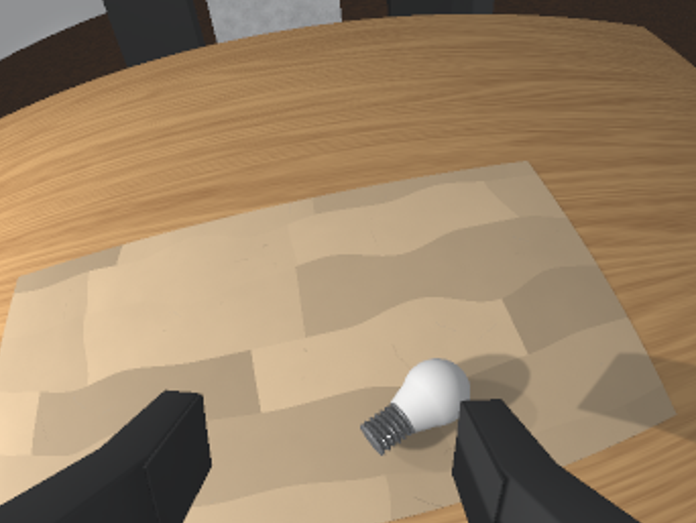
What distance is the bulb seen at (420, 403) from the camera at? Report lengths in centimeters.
16.8 cm
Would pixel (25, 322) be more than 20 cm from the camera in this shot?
Yes
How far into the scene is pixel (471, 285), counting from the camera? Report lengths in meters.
0.232 m
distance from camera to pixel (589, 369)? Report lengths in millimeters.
194 mm
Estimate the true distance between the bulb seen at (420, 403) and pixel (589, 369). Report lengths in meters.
0.097 m
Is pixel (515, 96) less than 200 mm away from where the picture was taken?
No
